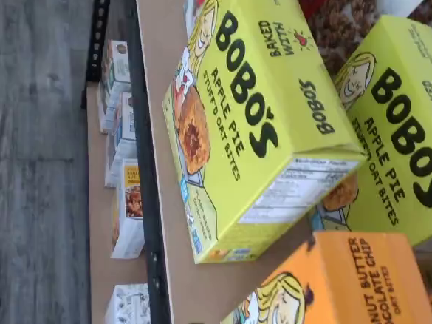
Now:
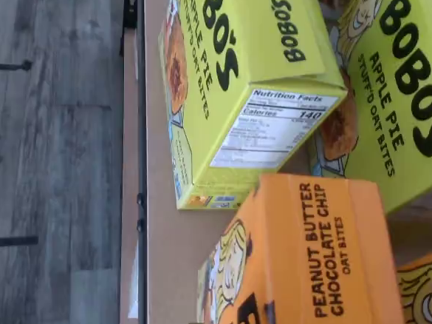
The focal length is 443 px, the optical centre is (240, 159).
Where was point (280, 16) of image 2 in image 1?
[308, 95]
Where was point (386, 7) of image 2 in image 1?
[377, 80]
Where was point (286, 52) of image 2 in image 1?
[318, 125]
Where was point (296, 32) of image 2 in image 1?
[323, 109]
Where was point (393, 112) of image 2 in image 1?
[392, 169]
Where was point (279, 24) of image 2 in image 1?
[309, 102]
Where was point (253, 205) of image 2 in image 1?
[308, 258]
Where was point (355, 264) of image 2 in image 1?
[403, 305]
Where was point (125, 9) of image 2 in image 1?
[89, 64]
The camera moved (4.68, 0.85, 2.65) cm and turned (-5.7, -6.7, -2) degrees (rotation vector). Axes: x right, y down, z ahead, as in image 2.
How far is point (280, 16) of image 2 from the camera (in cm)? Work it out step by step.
In image 1: (308, 95)
Lens distortion: small
Without the rotation = (308, 95) rotated by (5.7, 6.7, 2) degrees = (367, 50)
Disparity in x = 367 - 280 = 87 px
Pixels from centre = 367 - 240 = 127 px
Depth = (focal length * move right - pixels from centre * move ahead) / disparity = (443 * 4.68 - 127 * 2.65) / 87 = (2073.24 - 336.55) / 87 = 1736.69 / 87 = 20.0 cm
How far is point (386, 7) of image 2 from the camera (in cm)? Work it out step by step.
In image 1: (377, 80)
Lens distortion: small
Without the rotation = (377, 80) rotated by (5.7, 6.7, 2) degrees = (444, 35)
Disparity in x = 444 - 386 = 58 px
Pixels from centre = 444 - 240 = 204 px
Depth = (focal length * move right - pixels from centre * move ahead) / disparity = (443 * 4.68 - 204 * 2.65) / 58 = (2073.24 - 540.6) / 58 = 1532.64 / 58 = 26.4 cm
